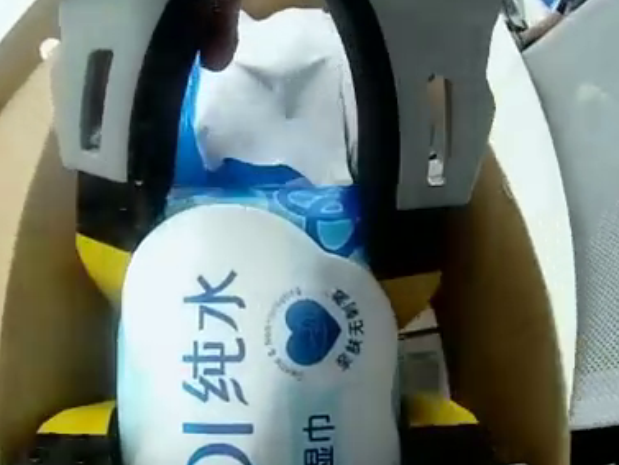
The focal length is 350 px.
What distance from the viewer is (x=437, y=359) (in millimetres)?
136

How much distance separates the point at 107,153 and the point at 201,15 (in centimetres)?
4.2

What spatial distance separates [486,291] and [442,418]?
0.05 meters

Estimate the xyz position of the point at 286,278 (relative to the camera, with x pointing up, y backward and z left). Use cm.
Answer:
(-1.2, -9.4, 0.6)

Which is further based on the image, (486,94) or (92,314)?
(92,314)

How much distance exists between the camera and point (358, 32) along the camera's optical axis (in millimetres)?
67

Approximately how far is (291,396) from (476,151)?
77 mm

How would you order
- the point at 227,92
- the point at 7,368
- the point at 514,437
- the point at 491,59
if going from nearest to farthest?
the point at 7,368
the point at 514,437
the point at 227,92
the point at 491,59

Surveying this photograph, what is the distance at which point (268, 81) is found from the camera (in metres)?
0.14

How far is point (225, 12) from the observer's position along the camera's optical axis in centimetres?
9.2

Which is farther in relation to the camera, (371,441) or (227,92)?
(227,92)

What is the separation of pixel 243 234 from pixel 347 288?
0.108 feet

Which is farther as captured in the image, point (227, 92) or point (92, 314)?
point (227, 92)

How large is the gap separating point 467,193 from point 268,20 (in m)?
0.15

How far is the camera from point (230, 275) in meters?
0.09

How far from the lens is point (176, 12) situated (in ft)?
0.20

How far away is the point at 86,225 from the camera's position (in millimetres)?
90

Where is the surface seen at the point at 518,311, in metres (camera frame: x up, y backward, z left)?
(-0.024, -0.099, -0.070)

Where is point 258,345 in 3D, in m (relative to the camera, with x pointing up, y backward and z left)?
(-0.029, -0.085, 0.013)

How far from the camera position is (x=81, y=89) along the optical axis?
0.07 m

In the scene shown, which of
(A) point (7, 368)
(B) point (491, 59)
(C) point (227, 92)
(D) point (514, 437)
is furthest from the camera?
(B) point (491, 59)

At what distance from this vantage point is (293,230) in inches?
4.01

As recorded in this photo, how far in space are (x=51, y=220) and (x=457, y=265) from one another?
5.94 inches
